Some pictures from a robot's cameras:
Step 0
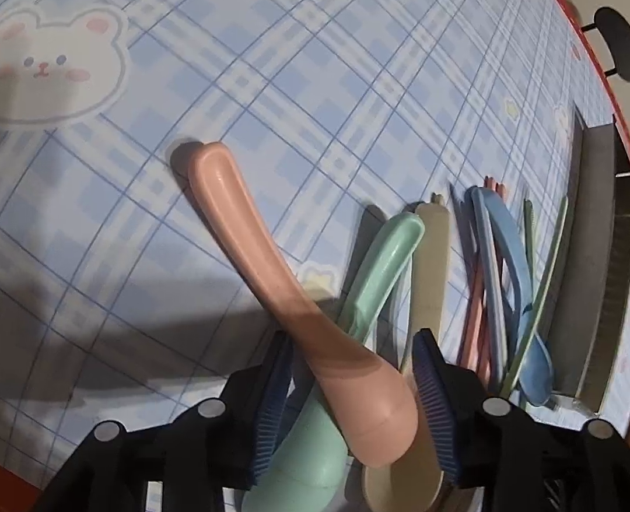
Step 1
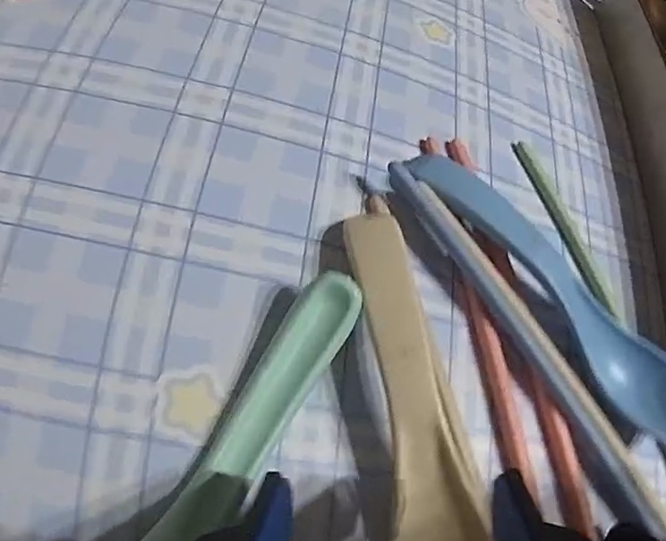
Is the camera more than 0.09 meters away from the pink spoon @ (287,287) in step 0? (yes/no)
Yes

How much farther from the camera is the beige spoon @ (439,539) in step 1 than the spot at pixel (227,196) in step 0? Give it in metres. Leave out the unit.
0.026

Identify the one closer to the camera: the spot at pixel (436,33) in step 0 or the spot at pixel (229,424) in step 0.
spot at pixel (229,424) in step 0

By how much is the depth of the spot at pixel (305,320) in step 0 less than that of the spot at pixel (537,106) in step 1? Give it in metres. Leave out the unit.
0.122

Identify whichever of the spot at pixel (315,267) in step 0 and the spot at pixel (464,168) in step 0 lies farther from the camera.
spot at pixel (464,168) in step 0

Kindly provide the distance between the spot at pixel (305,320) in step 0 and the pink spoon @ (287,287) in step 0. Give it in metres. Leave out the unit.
0.012

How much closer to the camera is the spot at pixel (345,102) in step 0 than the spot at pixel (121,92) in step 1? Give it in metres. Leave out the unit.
0.027

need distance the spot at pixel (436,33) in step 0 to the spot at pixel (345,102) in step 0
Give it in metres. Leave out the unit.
0.089

